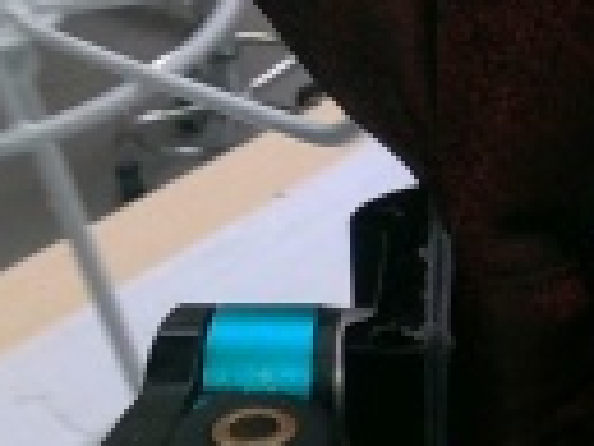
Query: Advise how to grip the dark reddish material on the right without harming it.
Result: Pinch it gently and lift it slowly so that it doesn't snag or tear.
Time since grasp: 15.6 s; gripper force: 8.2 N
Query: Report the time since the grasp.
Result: The time since the grasp is 15.6 s.
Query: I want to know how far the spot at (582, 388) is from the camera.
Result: about 8.7cm
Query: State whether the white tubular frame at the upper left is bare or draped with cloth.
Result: Bare, as far as visible
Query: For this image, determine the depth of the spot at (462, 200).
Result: about 8.8cm
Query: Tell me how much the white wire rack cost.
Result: The photo can't show what the rack cost, so I can't tell.
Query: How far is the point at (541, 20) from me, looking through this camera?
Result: about 7.8cm
